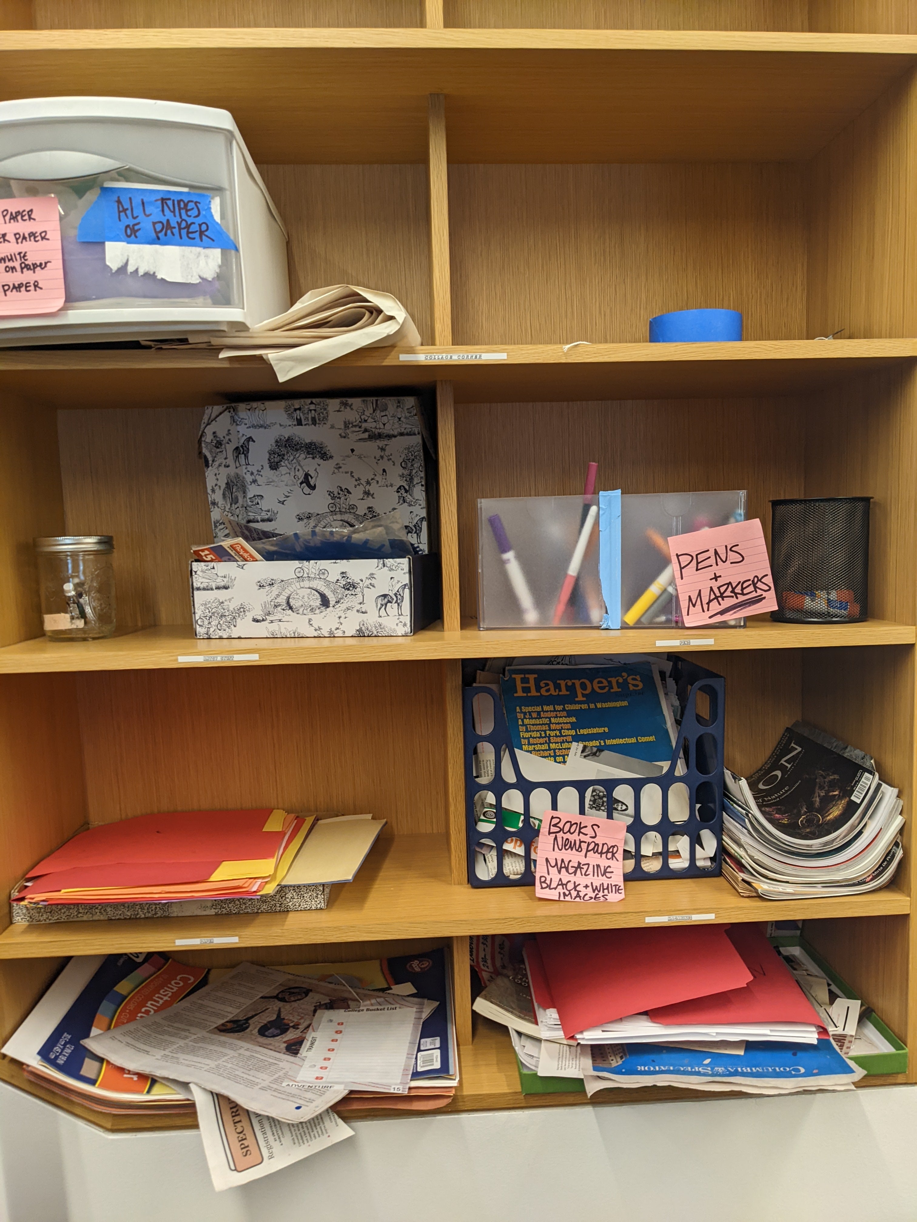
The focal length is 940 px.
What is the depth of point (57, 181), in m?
0.82
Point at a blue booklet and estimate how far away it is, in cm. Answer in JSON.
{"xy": [730, 1062], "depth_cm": 94.6}
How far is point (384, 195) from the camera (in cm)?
112.0
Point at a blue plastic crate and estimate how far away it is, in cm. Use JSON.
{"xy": [603, 792], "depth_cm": 102.4}
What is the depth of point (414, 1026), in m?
1.03
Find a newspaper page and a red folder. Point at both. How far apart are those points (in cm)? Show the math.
Newspaper page: at (240, 1039), depth ≈ 100.4 cm
Red folder: at (171, 840), depth ≈ 107.4 cm
Offset across the image ≈ 21.7 cm
Depth offset = 107.4 - 100.4 = 7.0 cm
Total distance = √(offset across the image² + depth offset²) = √(21.7² + 7.0²) = 22.8 cm
